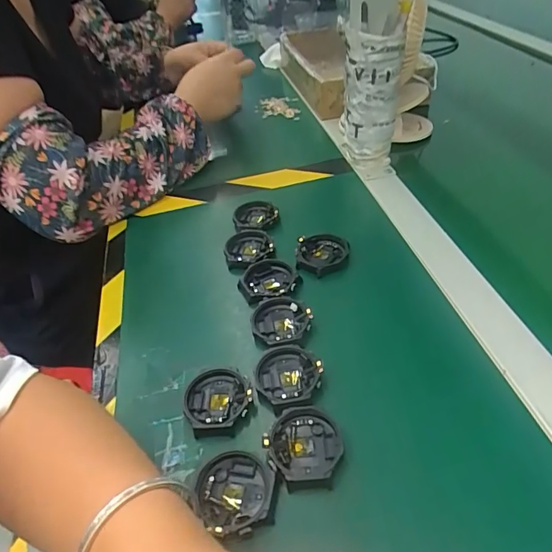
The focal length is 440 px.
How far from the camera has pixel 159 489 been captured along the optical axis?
8.31 inches

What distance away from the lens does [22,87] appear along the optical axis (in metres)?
0.433

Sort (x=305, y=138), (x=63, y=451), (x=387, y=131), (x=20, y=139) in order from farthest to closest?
(x=305, y=138)
(x=387, y=131)
(x=20, y=139)
(x=63, y=451)

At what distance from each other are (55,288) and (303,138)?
0.409 metres

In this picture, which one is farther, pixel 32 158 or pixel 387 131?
pixel 387 131

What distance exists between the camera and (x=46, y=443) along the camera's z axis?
9.73 inches

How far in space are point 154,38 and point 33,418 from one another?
93.6 cm

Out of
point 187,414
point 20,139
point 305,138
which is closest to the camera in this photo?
point 187,414

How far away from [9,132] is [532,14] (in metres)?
1.182

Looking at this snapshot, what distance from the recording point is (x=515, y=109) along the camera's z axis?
2.842 feet

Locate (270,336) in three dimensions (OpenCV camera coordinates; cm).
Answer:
(-0.5, 5.0, 36.7)

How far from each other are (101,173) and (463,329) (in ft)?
1.301

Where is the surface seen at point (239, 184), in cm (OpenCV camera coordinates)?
(-4.6, -11.6, 56.0)

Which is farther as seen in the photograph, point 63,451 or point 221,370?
point 221,370

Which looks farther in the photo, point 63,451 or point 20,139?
point 20,139

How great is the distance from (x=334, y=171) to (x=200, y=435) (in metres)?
0.377

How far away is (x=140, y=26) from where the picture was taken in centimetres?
93.3

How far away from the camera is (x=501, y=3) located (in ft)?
3.469

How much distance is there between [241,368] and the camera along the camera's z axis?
343mm

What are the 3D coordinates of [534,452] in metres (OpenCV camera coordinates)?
(0.165, 0.112, 0.282)

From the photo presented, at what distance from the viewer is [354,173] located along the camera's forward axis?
21.31 inches

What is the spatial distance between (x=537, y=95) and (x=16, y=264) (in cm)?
94.1

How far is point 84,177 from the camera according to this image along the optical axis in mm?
466
